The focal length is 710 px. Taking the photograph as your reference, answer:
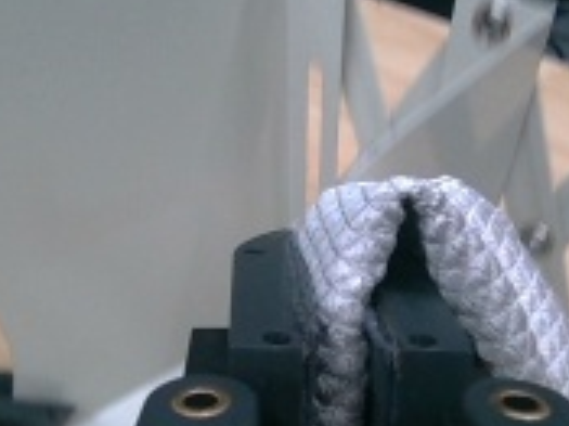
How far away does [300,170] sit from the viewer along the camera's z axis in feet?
0.799

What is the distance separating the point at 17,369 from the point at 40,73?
0.101 meters

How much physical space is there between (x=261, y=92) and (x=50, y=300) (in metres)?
0.093

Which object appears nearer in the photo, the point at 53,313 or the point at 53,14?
the point at 53,14

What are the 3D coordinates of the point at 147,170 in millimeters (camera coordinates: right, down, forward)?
(-42, -13, 216)

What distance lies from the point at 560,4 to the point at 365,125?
1758 mm

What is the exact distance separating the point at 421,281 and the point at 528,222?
0.106 m

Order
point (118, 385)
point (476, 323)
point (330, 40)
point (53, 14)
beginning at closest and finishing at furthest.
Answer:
point (476, 323)
point (53, 14)
point (330, 40)
point (118, 385)

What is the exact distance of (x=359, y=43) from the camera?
7.87 inches

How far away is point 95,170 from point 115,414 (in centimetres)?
10.3

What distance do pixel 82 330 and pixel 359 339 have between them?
0.165 m

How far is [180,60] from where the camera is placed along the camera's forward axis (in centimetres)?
20.2

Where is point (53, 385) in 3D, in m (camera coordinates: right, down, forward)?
(-0.080, 0.060, 0.237)

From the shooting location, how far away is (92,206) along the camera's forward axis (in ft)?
0.688

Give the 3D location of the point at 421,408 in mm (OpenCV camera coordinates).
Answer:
(15, 22, 78)

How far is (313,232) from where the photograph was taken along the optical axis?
0.328ft

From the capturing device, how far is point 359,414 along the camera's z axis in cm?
8.7

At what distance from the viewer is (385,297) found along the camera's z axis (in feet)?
0.293

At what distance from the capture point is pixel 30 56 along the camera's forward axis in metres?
0.176

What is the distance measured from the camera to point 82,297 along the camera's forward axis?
22.5 centimetres

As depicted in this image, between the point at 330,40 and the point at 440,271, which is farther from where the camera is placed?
the point at 330,40

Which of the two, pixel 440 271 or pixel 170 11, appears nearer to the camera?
pixel 440 271

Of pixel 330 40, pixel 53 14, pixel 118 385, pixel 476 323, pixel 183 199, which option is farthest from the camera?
pixel 118 385
